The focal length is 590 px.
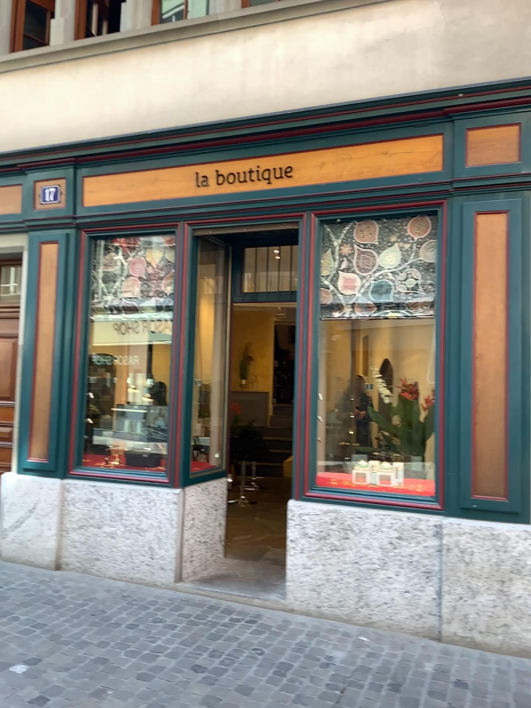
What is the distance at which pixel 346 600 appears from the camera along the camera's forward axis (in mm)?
3998

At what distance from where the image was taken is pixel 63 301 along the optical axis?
16.4 feet

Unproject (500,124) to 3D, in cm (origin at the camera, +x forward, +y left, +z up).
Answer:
(384, -152, 148)

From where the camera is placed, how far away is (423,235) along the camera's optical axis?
13.6 ft

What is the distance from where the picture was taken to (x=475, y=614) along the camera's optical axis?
3.67 metres

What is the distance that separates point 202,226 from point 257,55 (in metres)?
1.37

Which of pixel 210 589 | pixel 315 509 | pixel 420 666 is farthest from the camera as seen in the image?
pixel 210 589

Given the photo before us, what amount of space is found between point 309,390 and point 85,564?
2.31 meters

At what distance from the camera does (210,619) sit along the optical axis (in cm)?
388

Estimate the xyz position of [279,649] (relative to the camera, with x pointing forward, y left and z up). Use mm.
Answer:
(3508, -75, -1771)

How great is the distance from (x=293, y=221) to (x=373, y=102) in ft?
3.21

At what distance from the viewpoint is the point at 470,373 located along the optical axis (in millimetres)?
3828

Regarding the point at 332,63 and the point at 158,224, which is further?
the point at 158,224

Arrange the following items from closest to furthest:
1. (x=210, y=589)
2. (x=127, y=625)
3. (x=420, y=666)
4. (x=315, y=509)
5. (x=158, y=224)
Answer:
(x=420, y=666)
(x=127, y=625)
(x=315, y=509)
(x=210, y=589)
(x=158, y=224)

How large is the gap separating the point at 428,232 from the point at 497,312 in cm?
76

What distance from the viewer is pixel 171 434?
15.4 feet

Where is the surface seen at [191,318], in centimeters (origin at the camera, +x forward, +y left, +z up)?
(473, 61, 27)

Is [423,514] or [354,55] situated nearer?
[423,514]

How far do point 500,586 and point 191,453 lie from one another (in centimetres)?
247

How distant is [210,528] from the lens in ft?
15.6

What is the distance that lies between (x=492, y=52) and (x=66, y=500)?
459 centimetres

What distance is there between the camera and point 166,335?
4.93 meters

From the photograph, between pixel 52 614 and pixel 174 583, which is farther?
pixel 174 583
